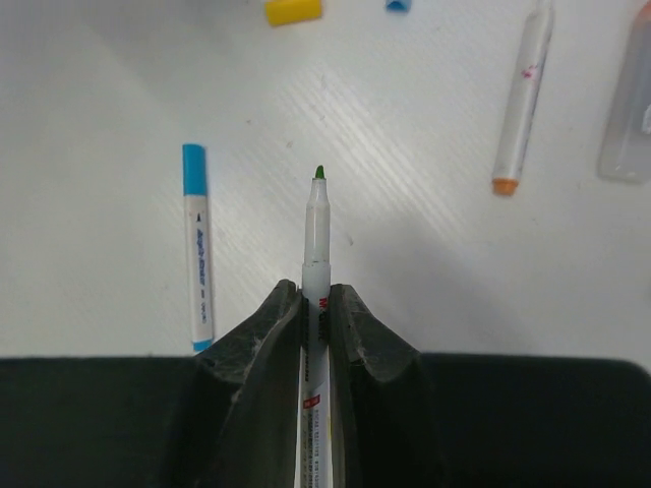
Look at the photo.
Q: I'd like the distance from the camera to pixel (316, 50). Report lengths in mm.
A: 224 millimetres
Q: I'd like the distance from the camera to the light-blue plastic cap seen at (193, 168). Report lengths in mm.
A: 232 millimetres
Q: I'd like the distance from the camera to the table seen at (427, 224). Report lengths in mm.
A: 217 millimetres
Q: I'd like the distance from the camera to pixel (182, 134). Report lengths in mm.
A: 240 millimetres
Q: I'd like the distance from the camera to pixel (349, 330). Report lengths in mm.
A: 93 millimetres
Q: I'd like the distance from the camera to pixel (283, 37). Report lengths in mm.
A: 227 millimetres
